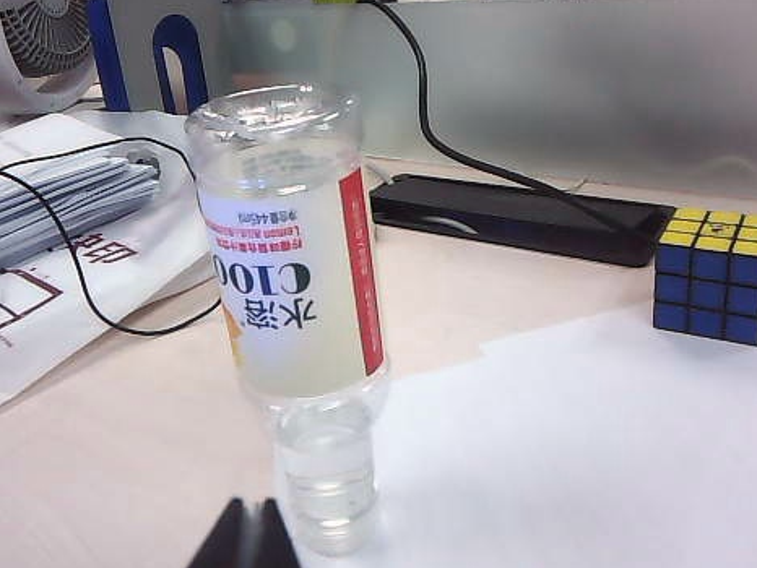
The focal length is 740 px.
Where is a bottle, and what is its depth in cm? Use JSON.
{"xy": [275, 151], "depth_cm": 24.9}
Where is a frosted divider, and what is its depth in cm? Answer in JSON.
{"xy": [697, 93], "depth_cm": 60.2}
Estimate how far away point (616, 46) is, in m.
0.623
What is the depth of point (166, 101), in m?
0.811
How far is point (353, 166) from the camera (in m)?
0.265
